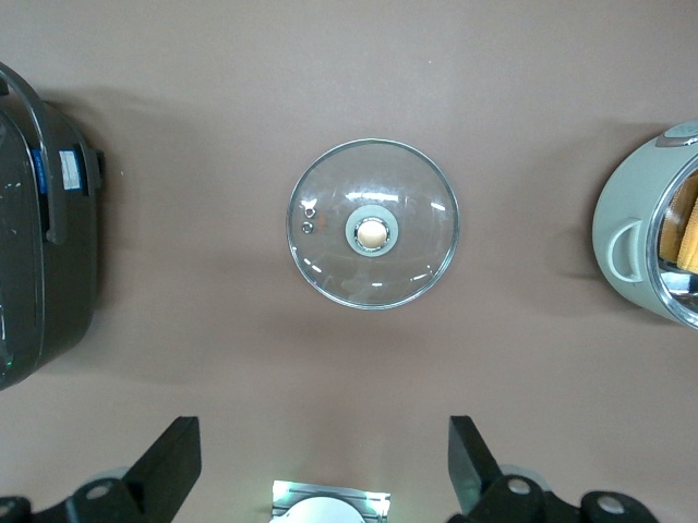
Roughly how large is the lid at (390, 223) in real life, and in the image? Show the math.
True size ≈ 23.8 cm
Edge pixels: (287, 223), (458, 223)
Apparent size = 458 - 287 = 171 px
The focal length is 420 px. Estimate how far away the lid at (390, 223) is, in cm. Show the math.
Depth = focal length · true size / apparent size = 420 · 23.8 / 171 = 58.5 cm
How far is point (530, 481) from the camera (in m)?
0.104
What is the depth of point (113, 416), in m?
0.673
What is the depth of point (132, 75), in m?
0.552
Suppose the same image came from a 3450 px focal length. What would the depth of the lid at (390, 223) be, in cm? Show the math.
Depth = focal length · true size / apparent size = 3450 · 23.8 / 171 = 480.2 cm
